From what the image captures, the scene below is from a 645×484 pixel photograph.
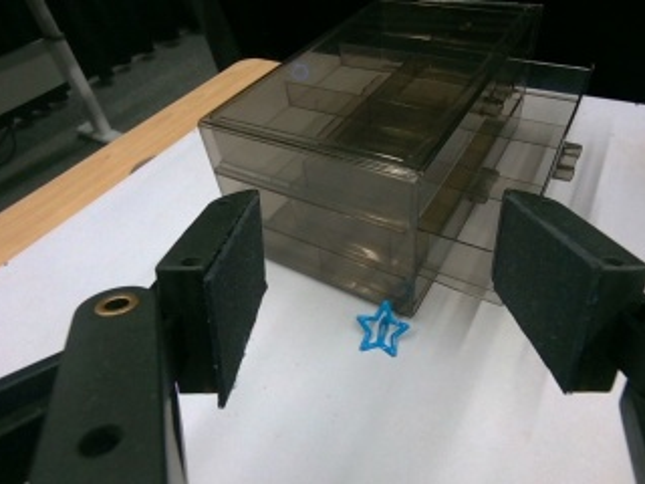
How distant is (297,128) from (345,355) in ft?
0.511

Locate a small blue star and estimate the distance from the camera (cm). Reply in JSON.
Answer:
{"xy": [381, 329], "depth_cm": 25.8}

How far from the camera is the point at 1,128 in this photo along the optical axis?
197.5cm

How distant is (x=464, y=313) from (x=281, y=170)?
13.7cm

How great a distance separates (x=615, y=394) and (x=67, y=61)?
1.887 m

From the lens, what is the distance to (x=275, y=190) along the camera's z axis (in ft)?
0.833

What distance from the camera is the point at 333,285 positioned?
11.27 inches

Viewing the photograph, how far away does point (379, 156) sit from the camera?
0.668ft

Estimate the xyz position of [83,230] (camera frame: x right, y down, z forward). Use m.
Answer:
(-0.189, -0.009, 0.358)

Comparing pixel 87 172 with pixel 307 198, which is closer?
pixel 307 198

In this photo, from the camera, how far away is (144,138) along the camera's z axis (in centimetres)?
49.4

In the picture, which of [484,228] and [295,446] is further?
[484,228]

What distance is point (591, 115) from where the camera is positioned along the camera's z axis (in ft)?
1.281

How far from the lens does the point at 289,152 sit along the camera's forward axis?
0.226 m

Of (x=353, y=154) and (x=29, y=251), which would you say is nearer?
(x=353, y=154)

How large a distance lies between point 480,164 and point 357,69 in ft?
0.423

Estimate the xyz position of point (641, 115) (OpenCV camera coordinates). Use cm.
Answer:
(29.3, -11.6, 38.1)

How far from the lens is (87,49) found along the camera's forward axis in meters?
2.149
